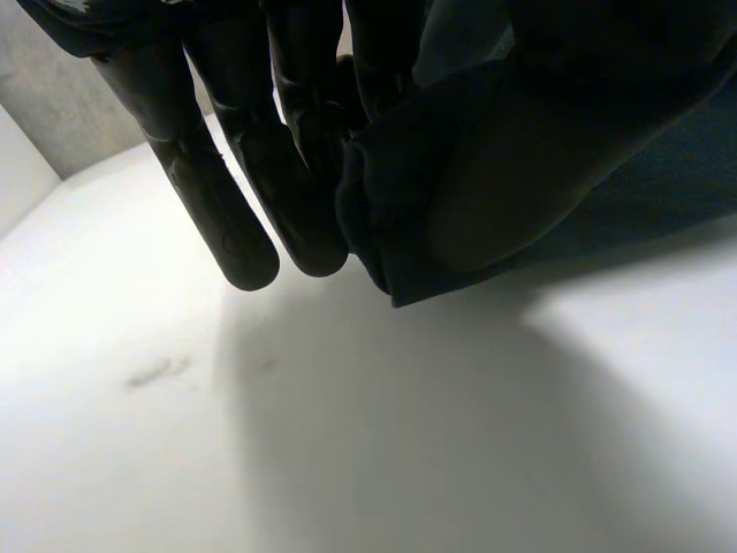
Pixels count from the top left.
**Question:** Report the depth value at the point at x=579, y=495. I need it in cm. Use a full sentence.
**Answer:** The image puts the point at x=579, y=495 at a depth of 9.6 cm.

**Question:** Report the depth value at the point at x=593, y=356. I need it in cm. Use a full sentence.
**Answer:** The image puts the point at x=593, y=356 at a depth of 11.9 cm.

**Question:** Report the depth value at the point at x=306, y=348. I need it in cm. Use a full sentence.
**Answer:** The image puts the point at x=306, y=348 at a depth of 15.4 cm.

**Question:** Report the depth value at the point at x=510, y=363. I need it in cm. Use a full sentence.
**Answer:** The image puts the point at x=510, y=363 at a depth of 12.4 cm.

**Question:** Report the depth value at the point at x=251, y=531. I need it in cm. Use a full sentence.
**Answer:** The image puts the point at x=251, y=531 at a depth of 10.8 cm.

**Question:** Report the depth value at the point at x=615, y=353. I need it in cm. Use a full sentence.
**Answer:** The image puts the point at x=615, y=353 at a depth of 11.8 cm.

